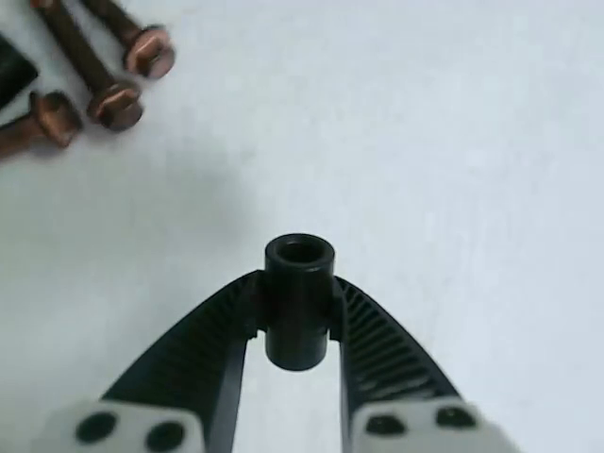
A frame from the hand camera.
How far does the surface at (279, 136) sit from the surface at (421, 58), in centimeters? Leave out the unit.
7.2
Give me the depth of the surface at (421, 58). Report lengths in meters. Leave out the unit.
0.187
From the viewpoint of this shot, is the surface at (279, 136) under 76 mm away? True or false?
false
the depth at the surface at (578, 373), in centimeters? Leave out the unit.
19.4
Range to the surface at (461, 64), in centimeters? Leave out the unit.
19.0
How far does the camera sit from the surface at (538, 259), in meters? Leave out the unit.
0.193
